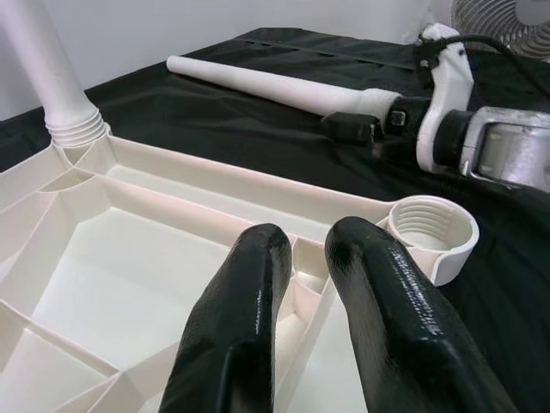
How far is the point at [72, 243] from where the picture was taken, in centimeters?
26.5

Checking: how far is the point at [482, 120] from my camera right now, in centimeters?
25.9

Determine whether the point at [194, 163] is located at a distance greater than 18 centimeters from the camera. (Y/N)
Y

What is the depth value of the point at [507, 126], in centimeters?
24.9

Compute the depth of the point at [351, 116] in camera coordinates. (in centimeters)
35.4

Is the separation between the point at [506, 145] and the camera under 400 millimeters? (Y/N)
Y

